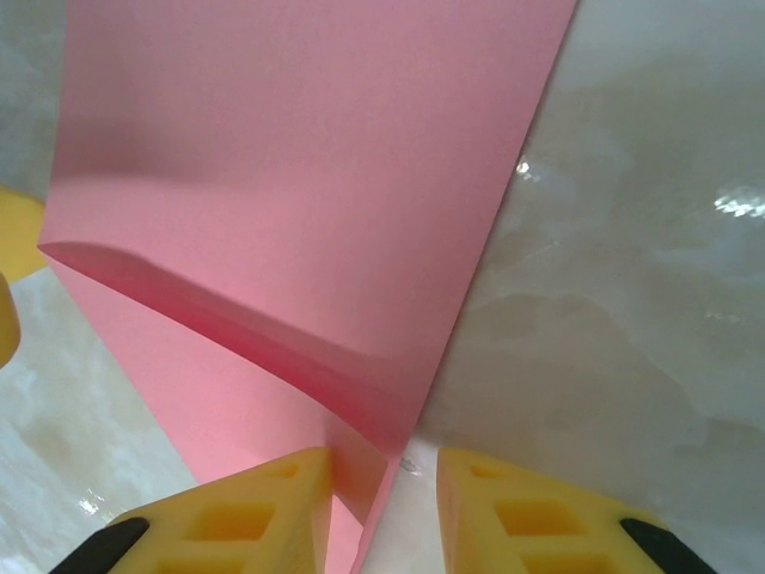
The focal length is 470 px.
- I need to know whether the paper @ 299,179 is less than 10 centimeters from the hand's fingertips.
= yep
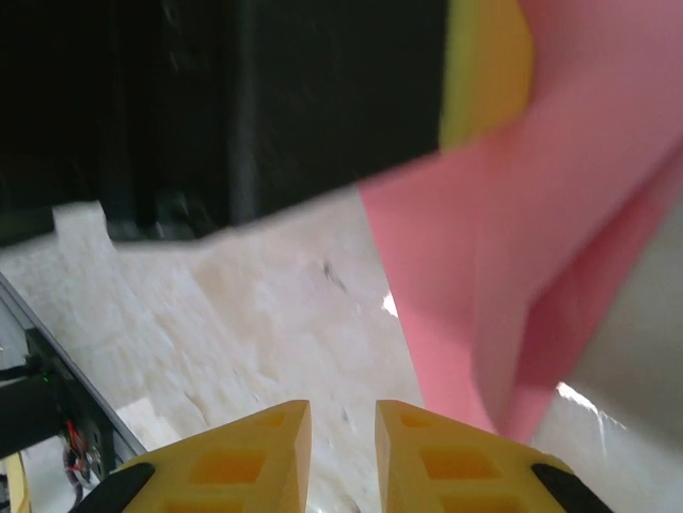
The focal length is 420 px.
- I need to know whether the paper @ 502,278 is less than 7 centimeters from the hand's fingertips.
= yep
